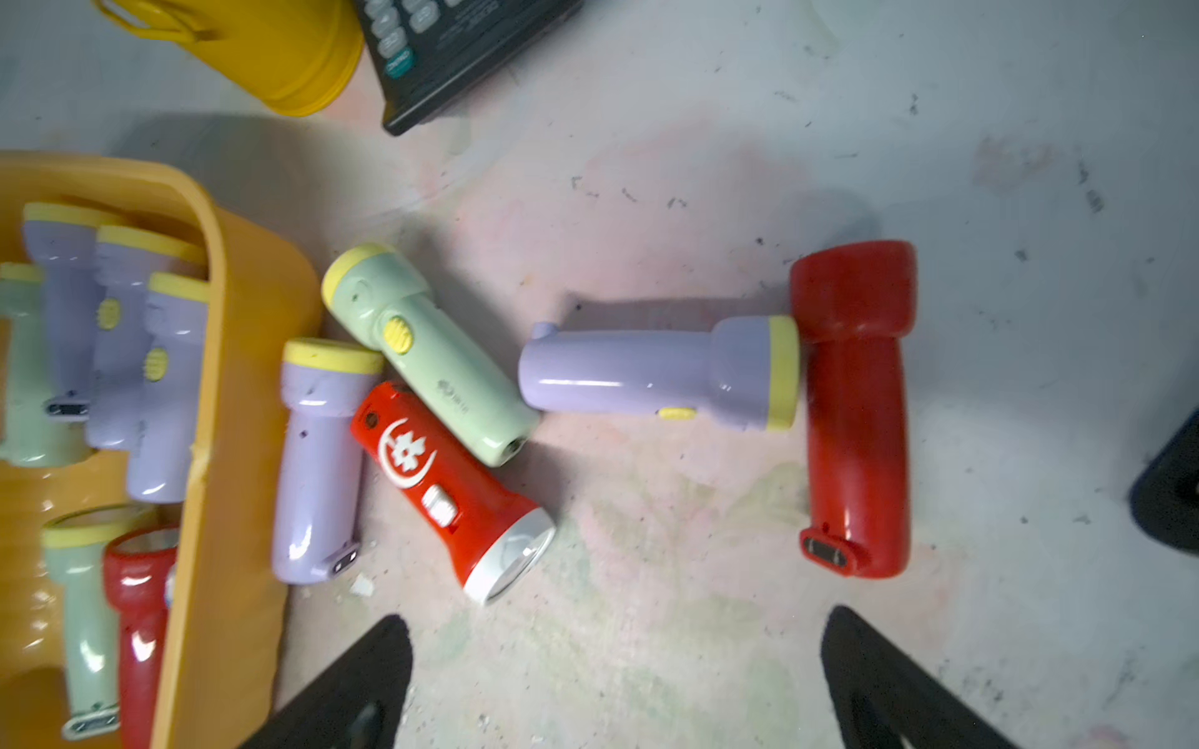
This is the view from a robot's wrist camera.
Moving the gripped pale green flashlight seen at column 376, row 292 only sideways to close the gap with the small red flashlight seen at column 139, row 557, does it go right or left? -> left
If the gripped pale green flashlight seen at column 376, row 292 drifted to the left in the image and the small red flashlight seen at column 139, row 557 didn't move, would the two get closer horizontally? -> yes
